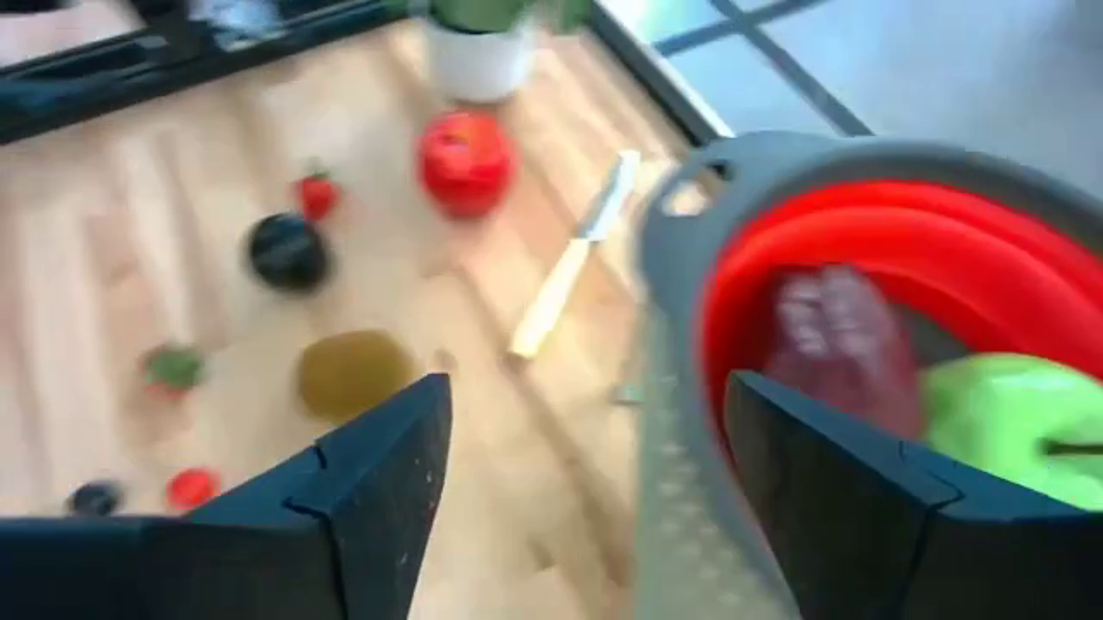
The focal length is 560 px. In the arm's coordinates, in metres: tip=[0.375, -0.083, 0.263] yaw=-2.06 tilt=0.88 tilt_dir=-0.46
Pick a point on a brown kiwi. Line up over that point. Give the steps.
Brown kiwi: pixel (354, 364)
Going straight down, the gripper lands at: (577, 552)
Offset right in the image ~ -0.139 m
Offset up in the image ~ 0.103 m
Image right, in the arm's axes = (cos(yaw), sin(yaw)) = (cos(-2.06), sin(-2.06)) = (-0.470, -0.883)
Image up, in the arm's axes = (-sin(yaw), cos(yaw)) = (0.883, -0.470)
Move = offset right * image right + offset up * image up = -0.139 * (-0.470, -0.883) + 0.103 * (0.883, -0.470) = (0.156, 0.074) m
Target = tip + move = (0.375, -0.083) + (0.156, 0.074) = (0.531, -0.009) m
Length of the move = sqrt(0.156**2 + 0.074**2) = 0.173 m
Lined up before moving (within 0.02 m)? 0.173 >= 0.02, so no
